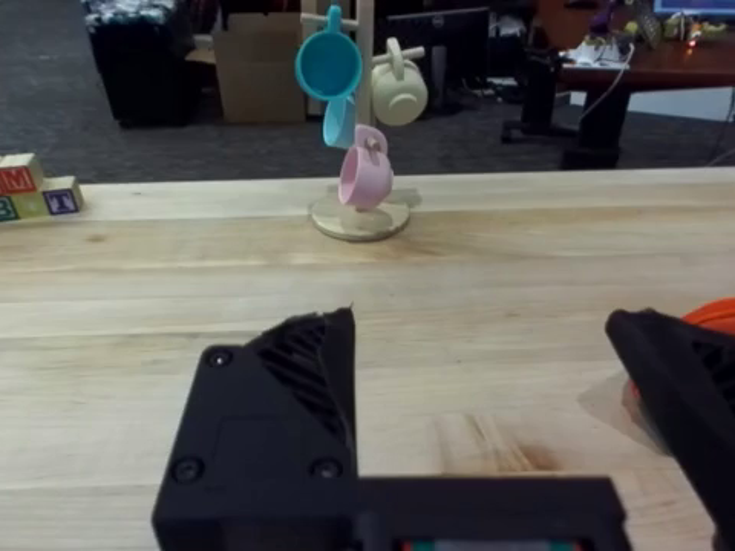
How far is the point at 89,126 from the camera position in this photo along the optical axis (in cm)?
319.6

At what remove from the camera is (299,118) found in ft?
10.544

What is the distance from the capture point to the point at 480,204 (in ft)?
1.992

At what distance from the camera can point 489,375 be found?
1.320ft

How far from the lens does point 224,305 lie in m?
0.470

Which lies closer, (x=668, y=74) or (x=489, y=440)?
(x=489, y=440)

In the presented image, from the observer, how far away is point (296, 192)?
2.081ft

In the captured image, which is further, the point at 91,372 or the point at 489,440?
the point at 91,372

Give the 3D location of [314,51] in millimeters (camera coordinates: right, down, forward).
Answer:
(-44, -188, 469)

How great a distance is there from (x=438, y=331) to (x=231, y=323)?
0.166 m

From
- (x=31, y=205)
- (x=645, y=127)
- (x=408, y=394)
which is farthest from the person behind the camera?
(x=645, y=127)

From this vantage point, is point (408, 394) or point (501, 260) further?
point (501, 260)

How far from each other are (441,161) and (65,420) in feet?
8.082

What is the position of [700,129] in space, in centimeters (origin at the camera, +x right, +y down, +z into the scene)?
(172.9, -75.9, 293.4)

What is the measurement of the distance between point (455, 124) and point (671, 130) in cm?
110.2

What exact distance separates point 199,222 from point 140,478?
308mm

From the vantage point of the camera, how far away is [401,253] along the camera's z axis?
20.89 inches

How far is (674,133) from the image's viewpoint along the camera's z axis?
2.879 metres

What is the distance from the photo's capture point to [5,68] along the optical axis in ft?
13.679

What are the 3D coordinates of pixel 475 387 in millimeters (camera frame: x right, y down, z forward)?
(76, 79, 393)

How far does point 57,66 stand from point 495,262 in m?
4.682

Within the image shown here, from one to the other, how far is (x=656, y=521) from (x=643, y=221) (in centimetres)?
34.7

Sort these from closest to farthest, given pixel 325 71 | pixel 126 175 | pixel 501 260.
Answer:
pixel 325 71, pixel 501 260, pixel 126 175
